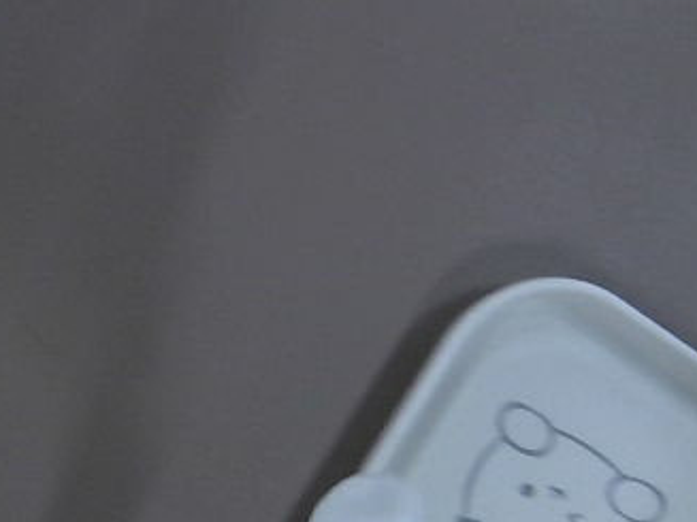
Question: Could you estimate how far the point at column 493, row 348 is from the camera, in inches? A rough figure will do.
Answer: 11 in.

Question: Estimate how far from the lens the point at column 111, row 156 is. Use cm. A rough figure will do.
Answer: Roughly 25 cm from the viewpoint.

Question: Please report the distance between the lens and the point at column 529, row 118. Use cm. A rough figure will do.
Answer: That's 28 cm.

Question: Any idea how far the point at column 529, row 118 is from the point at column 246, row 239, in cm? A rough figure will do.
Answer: I get 9 cm.

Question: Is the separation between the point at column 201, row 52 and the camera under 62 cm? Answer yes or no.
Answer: Yes.

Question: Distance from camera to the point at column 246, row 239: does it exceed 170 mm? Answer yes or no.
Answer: Yes.

